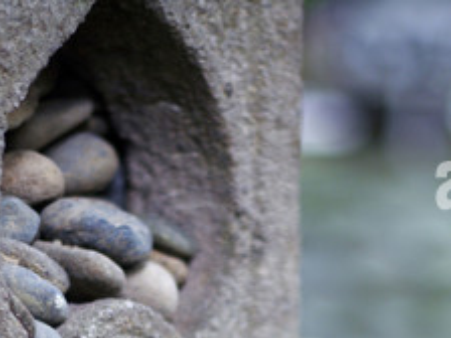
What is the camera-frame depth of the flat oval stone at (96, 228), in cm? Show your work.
Edge pixels: (42, 209), (152, 249)
Actual size across the line of sight ≈ 4.7 cm
Apparent size = sqrt((152 - 42)^2 + (249 - 209)^2) = 117 px
Focal length ≈ 3680 px
Depth = focal length * actual size / apparent size = 3680 * 4.7 / 117 = 147.8 cm
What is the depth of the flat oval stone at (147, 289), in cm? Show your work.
Edge pixels: (127, 275), (179, 300)
Actual size across the line of sight ≈ 2.4 cm
Apparent size = sqrt((179 - 127)^2 + (300 - 275)^2) = 58 px
Depth = focal length * actual size / apparent size = 3680 * 2.4 / 58 = 152.3 cm
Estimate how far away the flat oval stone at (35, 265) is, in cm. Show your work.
Edge pixels: (0, 242), (69, 282)
Actual size across the line of sight ≈ 3.2 cm
Apparent size = sqrt((69 - 0)^2 + (282 - 242)^2) = 80 px
Depth = focal length * actual size / apparent size = 3680 * 3.2 / 80 = 147.2 cm
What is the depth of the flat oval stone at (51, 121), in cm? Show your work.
Edge pixels: (11, 148), (90, 99)
Actual size across the line of sight ≈ 3.8 cm
Apparent size = sqrt((90 - 11)^2 + (148 - 99)^2) = 93 px
Depth = focal length * actual size / apparent size = 3680 * 3.8 / 93 = 150.4 cm
